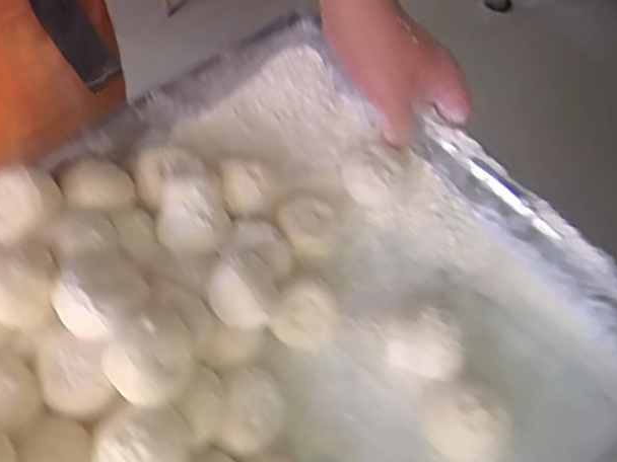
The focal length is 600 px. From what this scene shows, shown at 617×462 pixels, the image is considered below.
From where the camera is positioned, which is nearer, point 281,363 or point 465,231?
point 281,363

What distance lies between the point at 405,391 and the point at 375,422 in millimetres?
29

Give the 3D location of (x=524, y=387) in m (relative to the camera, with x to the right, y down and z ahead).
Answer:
(0.145, 0.105, 0.409)

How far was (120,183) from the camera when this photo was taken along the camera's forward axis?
399mm

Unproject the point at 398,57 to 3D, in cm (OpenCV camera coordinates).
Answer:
(5.8, -11.3, 39.2)

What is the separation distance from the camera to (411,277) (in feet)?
1.43

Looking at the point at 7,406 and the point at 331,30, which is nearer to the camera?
the point at 7,406

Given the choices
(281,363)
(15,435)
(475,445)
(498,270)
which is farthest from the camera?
(498,270)

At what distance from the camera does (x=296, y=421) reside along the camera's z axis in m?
0.38

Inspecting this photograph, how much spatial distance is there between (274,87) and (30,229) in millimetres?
219

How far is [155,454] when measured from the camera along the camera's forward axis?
302 mm

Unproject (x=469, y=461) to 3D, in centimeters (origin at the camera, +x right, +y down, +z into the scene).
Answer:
(9.5, 13.6, 35.8)

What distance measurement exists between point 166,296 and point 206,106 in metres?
0.17

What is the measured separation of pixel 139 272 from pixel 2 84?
0.597 feet

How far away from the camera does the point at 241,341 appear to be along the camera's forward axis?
1.226ft

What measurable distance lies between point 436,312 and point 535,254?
0.09m

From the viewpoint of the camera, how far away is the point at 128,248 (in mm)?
386

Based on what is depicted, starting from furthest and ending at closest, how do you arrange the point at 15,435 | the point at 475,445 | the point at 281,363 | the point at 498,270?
the point at 498,270, the point at 281,363, the point at 475,445, the point at 15,435

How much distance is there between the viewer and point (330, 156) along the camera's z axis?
0.47 meters

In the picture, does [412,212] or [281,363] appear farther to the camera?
[412,212]

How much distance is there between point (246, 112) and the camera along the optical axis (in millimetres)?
474

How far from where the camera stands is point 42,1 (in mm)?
401

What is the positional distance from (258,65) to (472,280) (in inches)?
9.16
